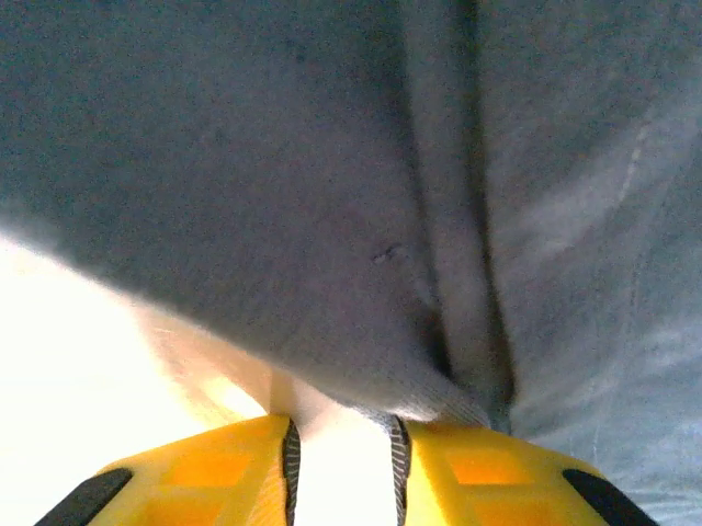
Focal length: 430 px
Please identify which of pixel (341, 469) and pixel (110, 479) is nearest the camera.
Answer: Pixel (110, 479)
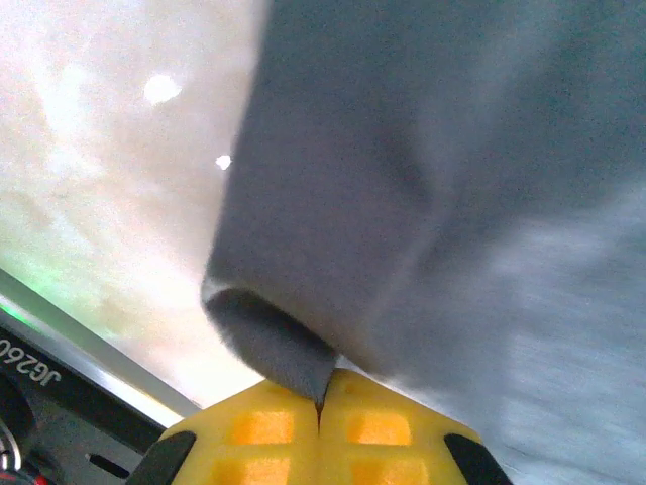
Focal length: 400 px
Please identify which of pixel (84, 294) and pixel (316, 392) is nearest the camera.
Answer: Pixel (316, 392)
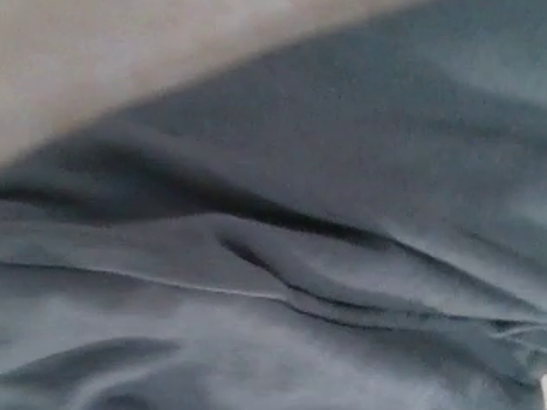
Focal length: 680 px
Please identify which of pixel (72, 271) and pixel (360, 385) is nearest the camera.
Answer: Pixel (72, 271)
